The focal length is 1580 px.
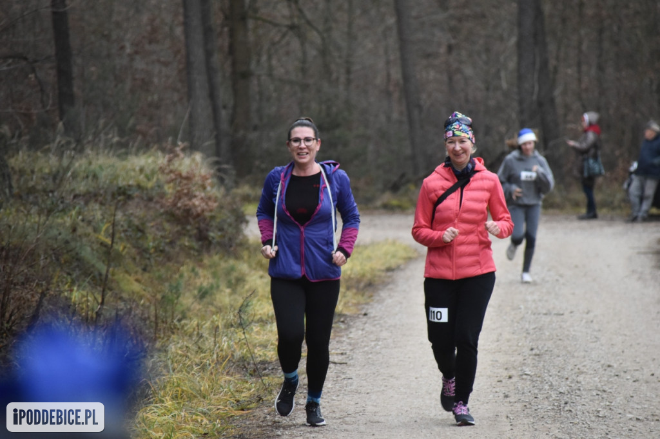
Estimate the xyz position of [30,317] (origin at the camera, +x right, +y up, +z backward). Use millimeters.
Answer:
(-2248, -733, -11875)

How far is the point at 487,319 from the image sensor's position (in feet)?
58.7

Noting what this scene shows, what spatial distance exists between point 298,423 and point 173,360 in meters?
2.47

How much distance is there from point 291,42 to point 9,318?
213ft

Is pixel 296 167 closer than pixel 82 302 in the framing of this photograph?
Yes

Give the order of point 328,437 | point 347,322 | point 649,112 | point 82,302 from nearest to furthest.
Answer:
1. point 328,437
2. point 82,302
3. point 347,322
4. point 649,112

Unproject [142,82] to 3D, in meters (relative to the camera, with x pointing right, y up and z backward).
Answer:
(-6.52, 4.75, -54.87)

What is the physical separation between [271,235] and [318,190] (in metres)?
0.45

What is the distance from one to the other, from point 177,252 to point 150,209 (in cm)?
117

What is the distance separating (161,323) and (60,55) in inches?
966

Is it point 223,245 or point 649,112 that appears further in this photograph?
point 649,112

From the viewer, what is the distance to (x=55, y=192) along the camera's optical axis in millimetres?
20109

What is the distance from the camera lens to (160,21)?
58.0 meters

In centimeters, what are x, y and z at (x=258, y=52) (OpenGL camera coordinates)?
(-262, 611, -5775)

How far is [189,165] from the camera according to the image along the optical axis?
26.0 meters

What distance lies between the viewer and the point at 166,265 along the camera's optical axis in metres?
20.6

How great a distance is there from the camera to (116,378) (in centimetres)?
1137

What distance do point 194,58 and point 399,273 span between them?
1464 cm

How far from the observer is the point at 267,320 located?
17.0 m

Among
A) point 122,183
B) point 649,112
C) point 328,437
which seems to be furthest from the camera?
point 649,112

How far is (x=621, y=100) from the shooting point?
5331 cm

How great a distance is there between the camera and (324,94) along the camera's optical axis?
54.0 metres

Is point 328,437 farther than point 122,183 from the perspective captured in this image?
No
